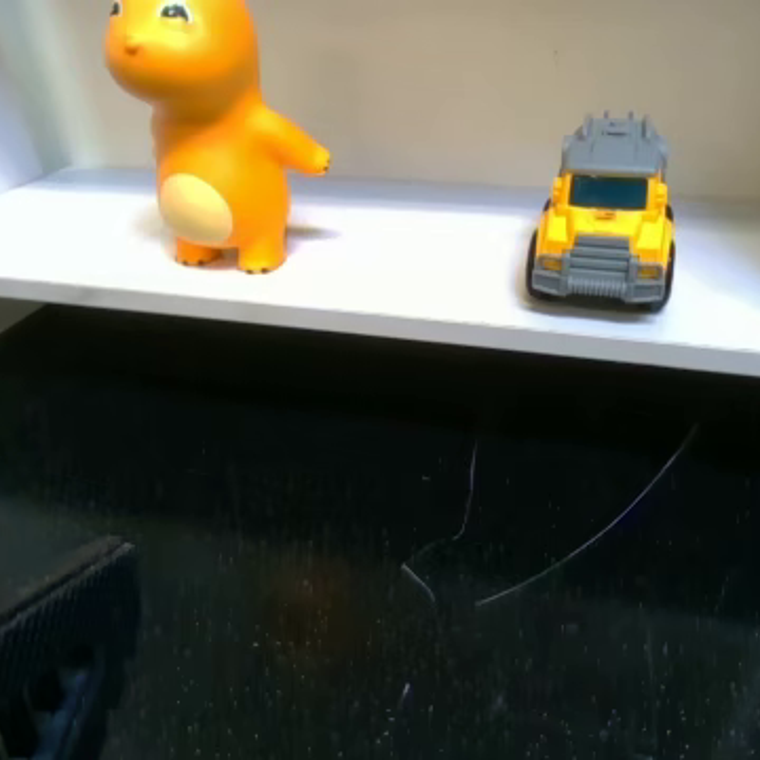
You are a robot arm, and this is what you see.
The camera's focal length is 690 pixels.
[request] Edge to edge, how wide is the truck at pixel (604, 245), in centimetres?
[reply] About 5.3 cm
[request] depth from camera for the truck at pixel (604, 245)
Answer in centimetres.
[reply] About 28.0 cm
